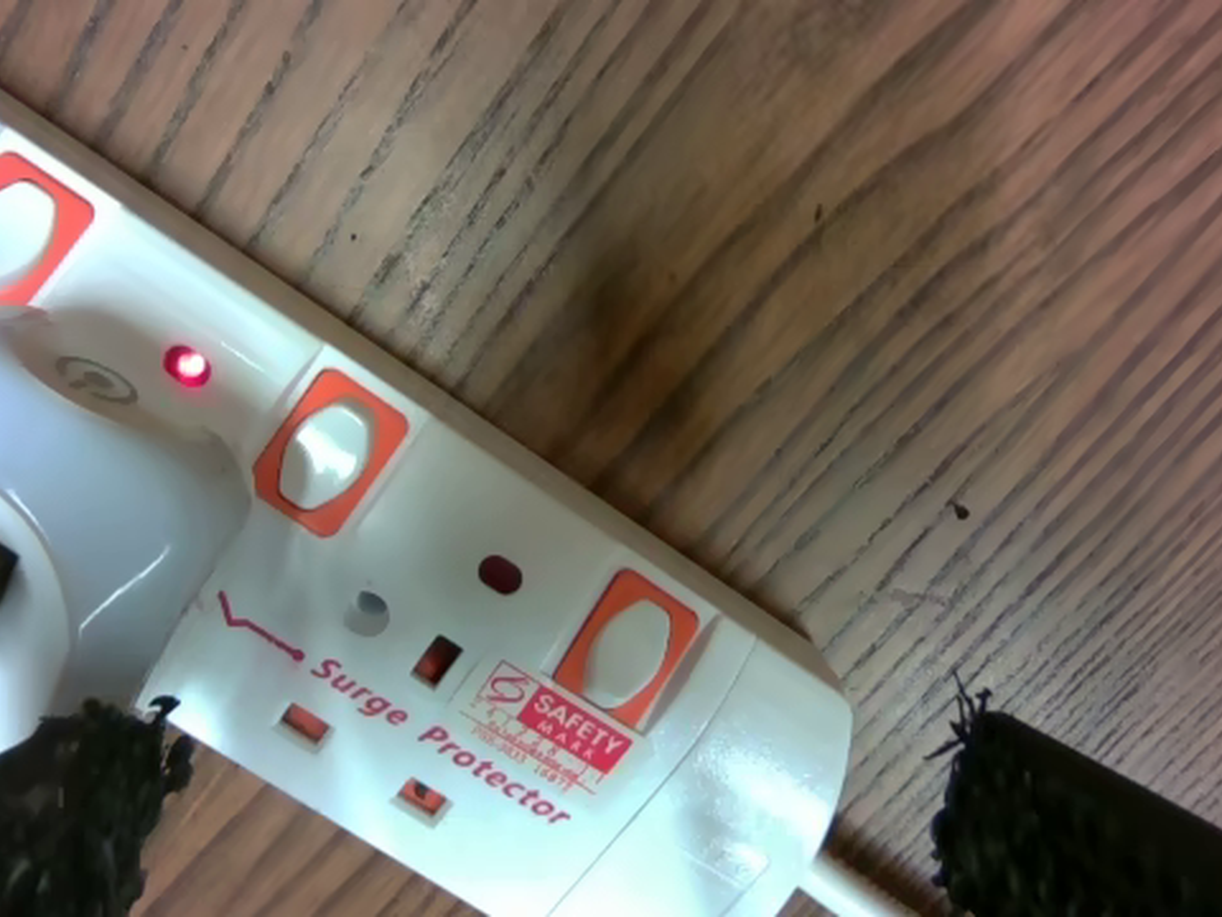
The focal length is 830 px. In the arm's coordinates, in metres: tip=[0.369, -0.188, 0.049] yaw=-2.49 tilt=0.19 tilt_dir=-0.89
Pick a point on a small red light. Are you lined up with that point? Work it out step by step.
Small red light: pixel (187, 360)
Going straight down, the gripper lands at: (561, 632)
Error right in the image ≈ -0.054 m
Error up in the image ≈ 0.041 m
Image right, in the arm's axes = (cos(yaw), sin(yaw)) = (cos(-2.49), sin(-2.49)) = (-0.795, -0.606)
Image up, in the arm's axes = (-sin(yaw), cos(yaw)) = (0.606, -0.795)
Move = error right × image right + error up × image up = -0.054 × (-0.795, -0.606) + 0.041 × (0.606, -0.795) = (0.068, 0.000) m
Goal = tip + move = (0.369, -0.188) + (0.068, 0.000) = (0.437, -0.188) m
Length of the move = √(0.068² + 0.000²) = 0.068 m
Lined up (within 0.02 m)? 0.068 ≥ 0.02, so no
